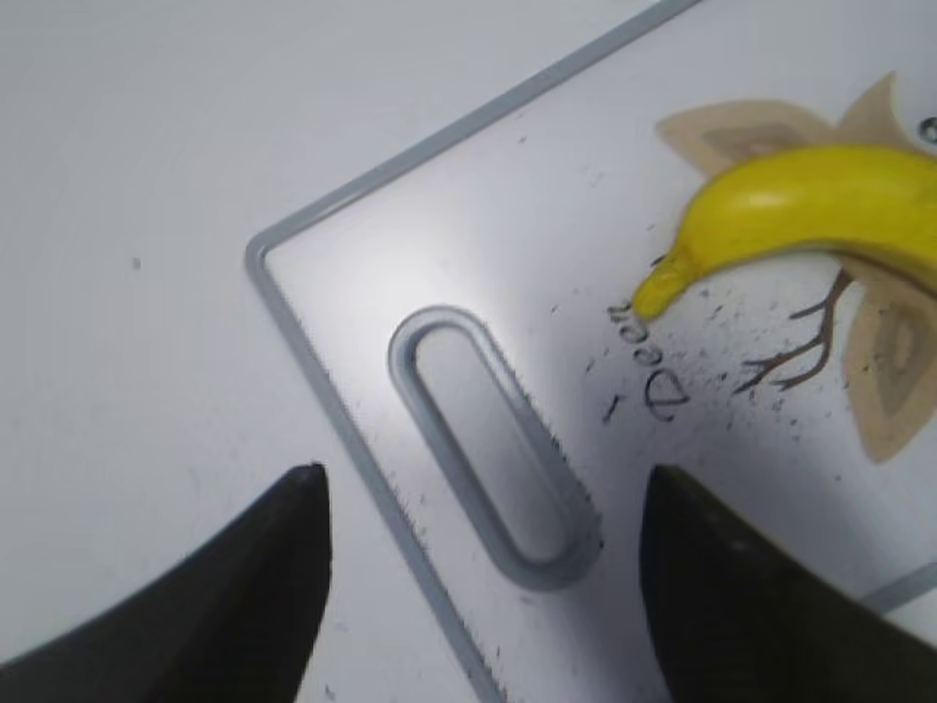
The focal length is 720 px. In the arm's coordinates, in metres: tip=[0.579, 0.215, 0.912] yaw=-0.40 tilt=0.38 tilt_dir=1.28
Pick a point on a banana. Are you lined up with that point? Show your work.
Banana: pixel (860, 201)
Where the gripper would land: (497, 428)
Offset right in the picture ≈ 0.109 m
Offset up in the picture ≈ 0.074 m
Picture right, in the arm's axes = (cos(yaw), sin(yaw)) = (cos(-0.40), sin(-0.40)) = (0.921, -0.389)
Picture up, in the arm's axes = (-sin(yaw), cos(yaw)) = (0.389, 0.921)
Move = offset right * picture right + offset up * picture up = 0.109 * (0.921, -0.389) + 0.074 * (0.389, 0.921) = (0.129, 0.026) m
New position = tip + move = (0.579, 0.215) + (0.129, 0.026) = (0.708, 0.241) m
Length of the move = sqrt(0.129^2 + 0.026^2) = 0.132 m
Lined up (within 0.02 m)? 0.132 >= 0.02, so no
